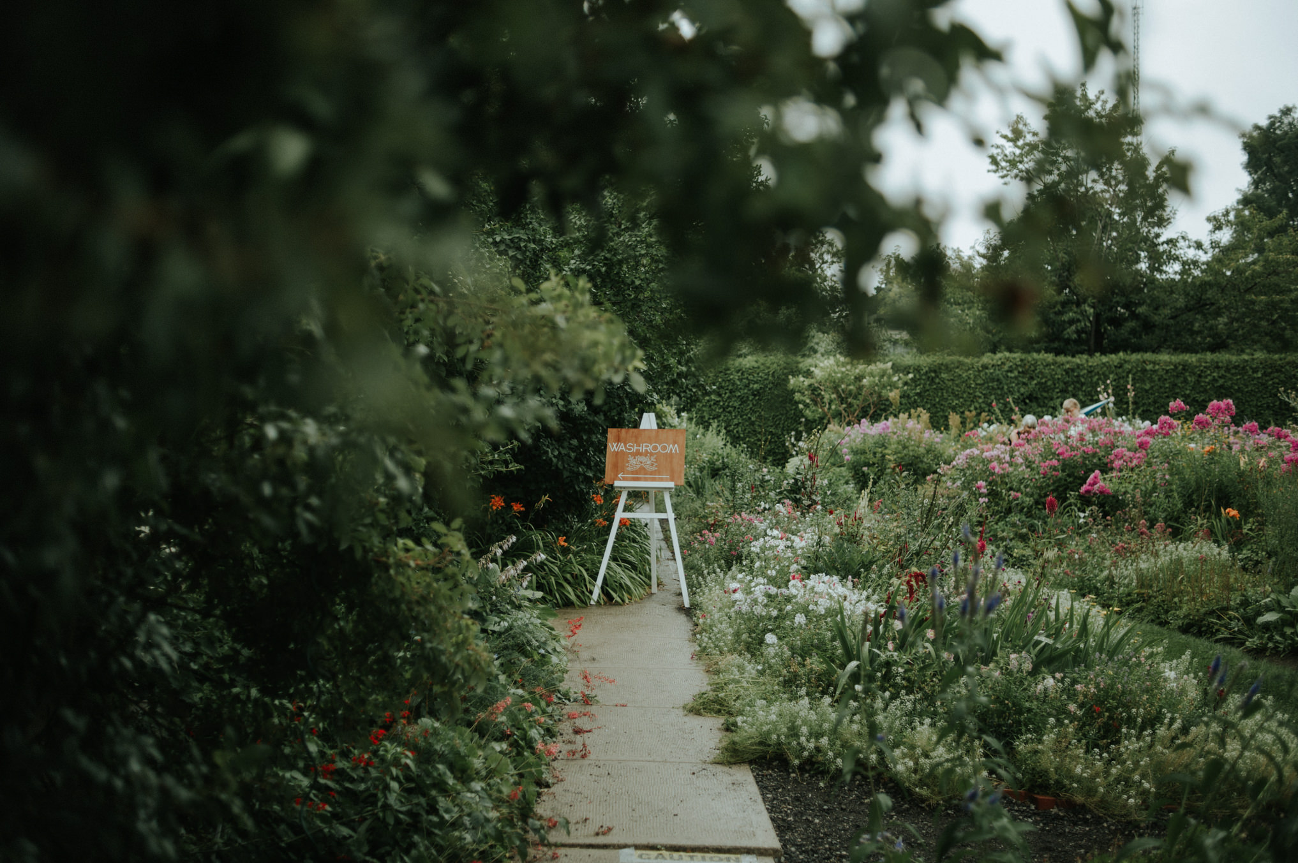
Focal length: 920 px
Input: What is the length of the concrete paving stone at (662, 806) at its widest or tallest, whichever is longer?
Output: Approximately 37.0 inches
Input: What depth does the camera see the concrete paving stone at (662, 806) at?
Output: Approximately 148.3 inches
